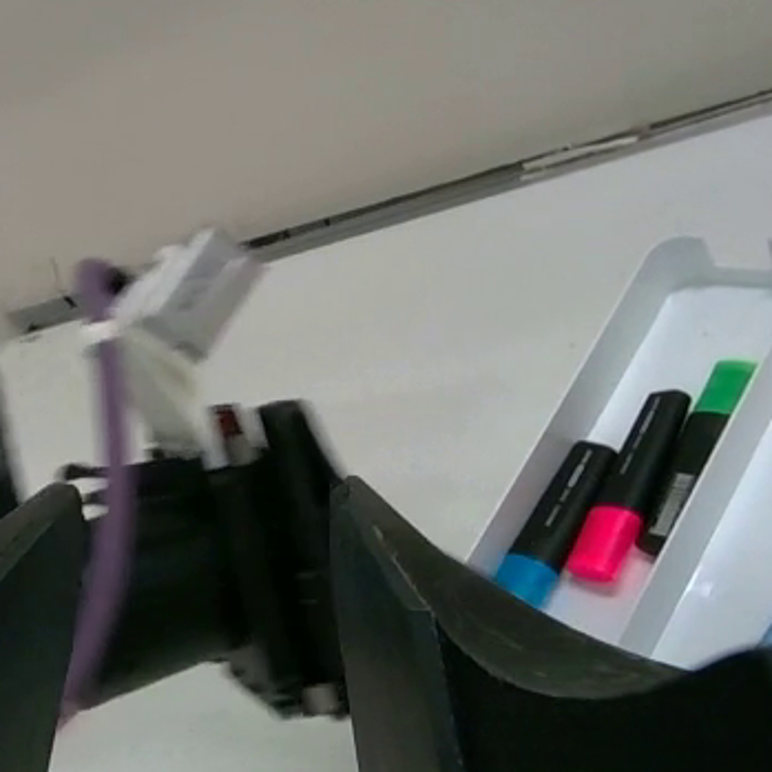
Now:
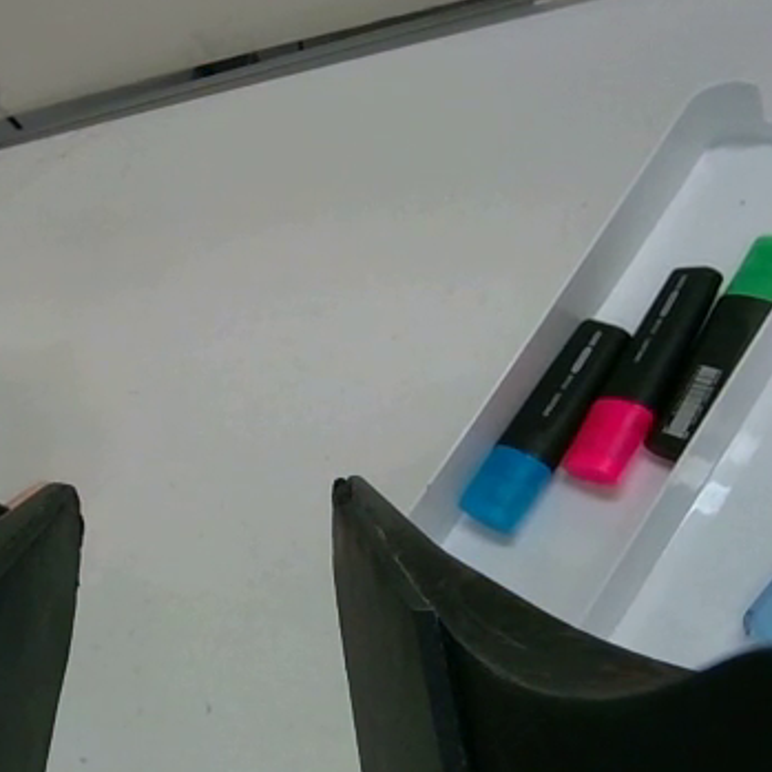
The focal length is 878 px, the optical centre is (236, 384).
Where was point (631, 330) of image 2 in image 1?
[617, 447]
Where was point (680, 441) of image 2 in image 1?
[663, 538]
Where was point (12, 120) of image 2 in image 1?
[67, 299]
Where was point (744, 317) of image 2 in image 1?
[709, 430]
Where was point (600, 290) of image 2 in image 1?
[589, 415]
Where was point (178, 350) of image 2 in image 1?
hidden
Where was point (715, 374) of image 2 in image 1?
[689, 480]
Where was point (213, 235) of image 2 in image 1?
[252, 389]
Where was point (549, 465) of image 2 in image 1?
[555, 568]
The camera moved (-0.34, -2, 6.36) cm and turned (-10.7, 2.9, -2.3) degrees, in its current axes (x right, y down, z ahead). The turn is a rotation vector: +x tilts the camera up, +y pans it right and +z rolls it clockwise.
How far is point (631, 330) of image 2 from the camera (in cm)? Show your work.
Match in image 1: (617, 447)
Lens distortion: small
With the camera's turn undone = (617, 447) rotated by (10.7, -2.9, 2.3) degrees = (567, 297)
Shift in x = 567 - 631 = -64 px
Pixels from centre = 567 - 236 = 331 px
Depth = (focal length × move right - pixels from centre × move ahead) / shift = (878 × (-0.34) - 331 × 6.36) / (-64) = (-298.52 - 2105.16) / (-64) = -2403.68 / (-64) = 37.6 cm
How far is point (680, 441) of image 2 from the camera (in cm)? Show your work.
Match in image 1: (663, 538)
Lens distortion: small
With the camera's turn undone = (663, 538) rotated by (10.7, -2.9, 2.3) degrees = (600, 386)
Shift in x = 600 - 680 = -80 px
Pixels from centre = 600 - 236 = 364 px
Depth = (focal length × move right - pixels from centre × move ahead) / shift = (878 × (-0.34) - 364 × 6.36) / (-80) = (-298.52 - 2315.04) / (-80) = -2613.56 / (-80) = 32.7 cm
